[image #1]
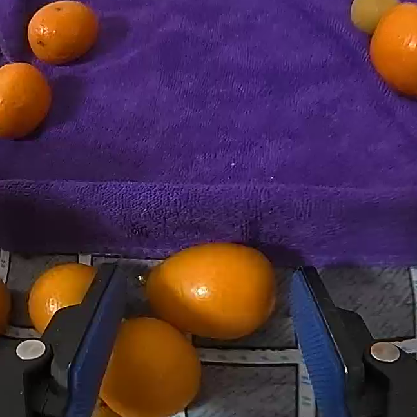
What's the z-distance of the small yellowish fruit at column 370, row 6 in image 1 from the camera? Roughly 17.8 cm
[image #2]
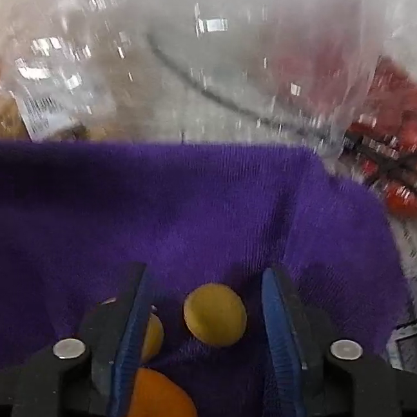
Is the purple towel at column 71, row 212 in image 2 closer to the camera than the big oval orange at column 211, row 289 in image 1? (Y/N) N
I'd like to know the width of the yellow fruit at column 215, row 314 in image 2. Roughly 2.3 cm
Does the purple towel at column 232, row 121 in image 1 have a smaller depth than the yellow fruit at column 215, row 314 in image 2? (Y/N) N
